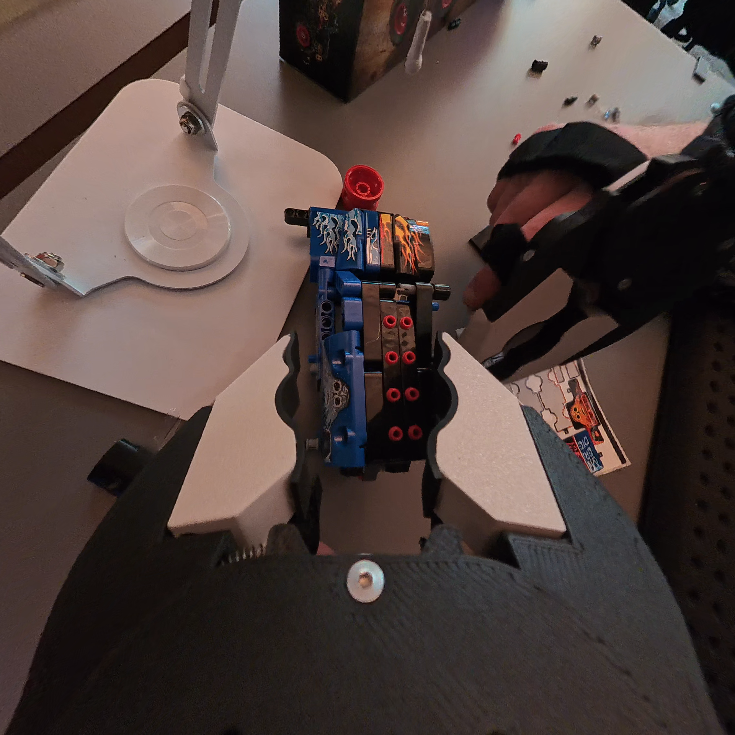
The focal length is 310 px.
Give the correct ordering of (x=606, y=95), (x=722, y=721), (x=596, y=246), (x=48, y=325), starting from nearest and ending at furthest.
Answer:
1. (x=596, y=246)
2. (x=48, y=325)
3. (x=722, y=721)
4. (x=606, y=95)

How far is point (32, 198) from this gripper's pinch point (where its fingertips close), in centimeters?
22.9

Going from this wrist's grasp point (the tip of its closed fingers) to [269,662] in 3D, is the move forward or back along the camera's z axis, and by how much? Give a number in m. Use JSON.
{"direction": "back", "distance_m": 0.110}

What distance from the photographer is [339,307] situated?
0.16 metres

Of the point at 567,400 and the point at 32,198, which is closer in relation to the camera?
the point at 32,198

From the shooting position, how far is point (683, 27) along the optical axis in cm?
131.3

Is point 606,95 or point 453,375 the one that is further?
point 606,95

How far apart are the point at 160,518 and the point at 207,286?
0.585 ft

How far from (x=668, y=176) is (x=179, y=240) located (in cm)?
25.4

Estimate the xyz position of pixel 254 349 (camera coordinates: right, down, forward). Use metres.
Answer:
(-0.075, -0.012, 0.204)

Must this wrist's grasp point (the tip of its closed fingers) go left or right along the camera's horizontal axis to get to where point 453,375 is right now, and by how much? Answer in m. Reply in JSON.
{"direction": "right", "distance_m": 0.029}

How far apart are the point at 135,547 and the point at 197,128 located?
10.06 inches

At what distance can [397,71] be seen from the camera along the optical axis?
0.974ft

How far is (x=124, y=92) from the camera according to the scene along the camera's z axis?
221 mm

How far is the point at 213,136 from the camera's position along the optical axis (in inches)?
8.42

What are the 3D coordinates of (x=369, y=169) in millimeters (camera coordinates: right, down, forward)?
(2, -153, 238)

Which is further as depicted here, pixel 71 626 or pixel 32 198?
pixel 32 198

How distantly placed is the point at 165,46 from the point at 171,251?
18.8 centimetres

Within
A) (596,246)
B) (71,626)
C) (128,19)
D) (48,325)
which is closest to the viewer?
(71,626)

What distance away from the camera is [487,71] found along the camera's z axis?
0.33 meters

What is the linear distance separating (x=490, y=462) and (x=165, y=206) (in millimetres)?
243

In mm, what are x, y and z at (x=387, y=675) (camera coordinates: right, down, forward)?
(3, 40, 40)

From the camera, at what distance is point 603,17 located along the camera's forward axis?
410mm

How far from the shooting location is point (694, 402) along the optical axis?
26.6 centimetres

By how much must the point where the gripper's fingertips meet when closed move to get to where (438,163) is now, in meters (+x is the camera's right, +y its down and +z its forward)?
(0.065, -0.172, 0.132)

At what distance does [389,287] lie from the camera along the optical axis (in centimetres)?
13.8

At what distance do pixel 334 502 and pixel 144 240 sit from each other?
20.4cm
